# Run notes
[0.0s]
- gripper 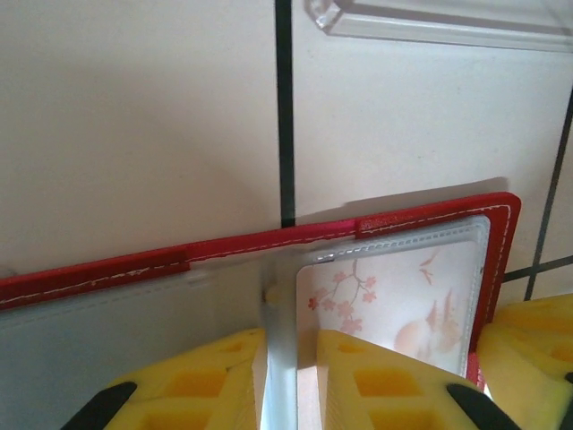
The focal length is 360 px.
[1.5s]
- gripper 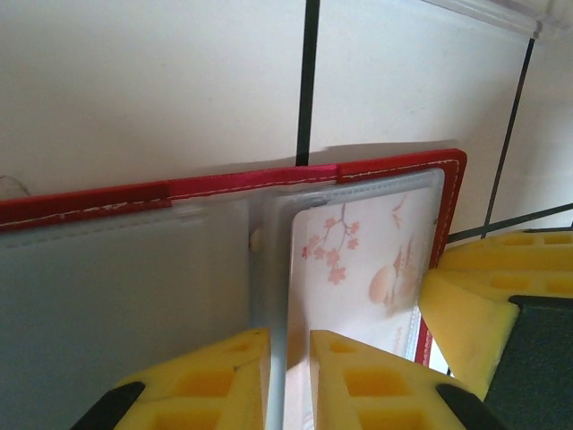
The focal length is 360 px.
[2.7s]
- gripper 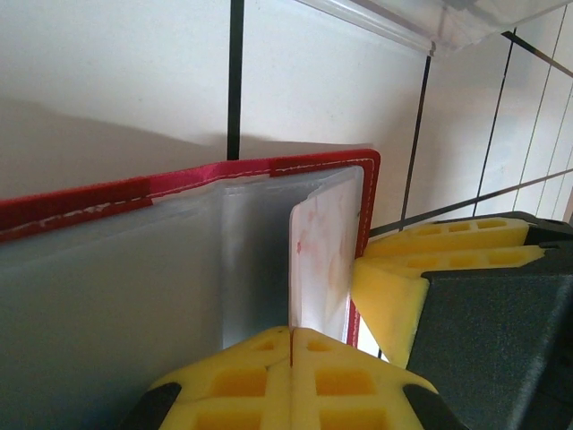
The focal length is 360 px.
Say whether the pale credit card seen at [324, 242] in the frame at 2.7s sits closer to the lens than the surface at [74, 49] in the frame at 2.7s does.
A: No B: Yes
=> A
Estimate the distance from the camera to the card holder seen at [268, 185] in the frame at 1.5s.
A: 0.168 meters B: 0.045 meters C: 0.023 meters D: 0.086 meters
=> D
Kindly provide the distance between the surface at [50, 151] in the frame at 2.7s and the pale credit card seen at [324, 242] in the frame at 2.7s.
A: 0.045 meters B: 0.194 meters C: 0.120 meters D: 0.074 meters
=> D
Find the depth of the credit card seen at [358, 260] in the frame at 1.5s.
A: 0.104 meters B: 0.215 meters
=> A
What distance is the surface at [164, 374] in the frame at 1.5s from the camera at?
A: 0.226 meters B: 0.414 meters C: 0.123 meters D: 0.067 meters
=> D
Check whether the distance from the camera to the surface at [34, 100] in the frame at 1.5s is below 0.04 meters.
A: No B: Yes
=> A
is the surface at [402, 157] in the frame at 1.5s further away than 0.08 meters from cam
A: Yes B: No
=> A
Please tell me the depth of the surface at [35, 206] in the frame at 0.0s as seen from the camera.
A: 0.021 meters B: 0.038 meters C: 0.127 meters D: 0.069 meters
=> D
